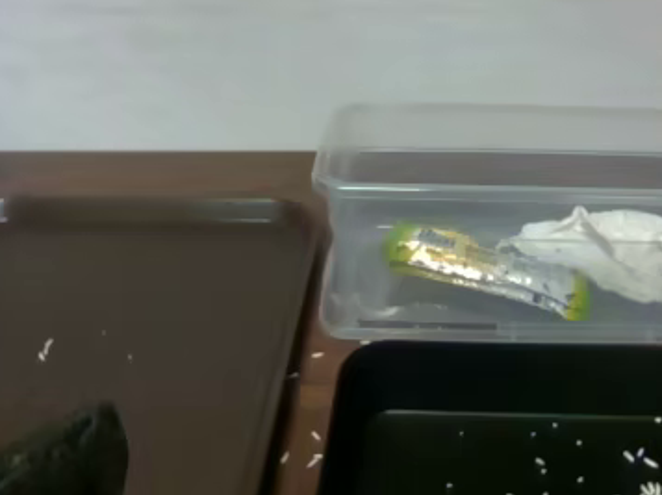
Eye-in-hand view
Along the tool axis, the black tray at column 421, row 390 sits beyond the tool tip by 18 cm.
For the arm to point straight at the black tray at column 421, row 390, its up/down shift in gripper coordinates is 13 cm down.
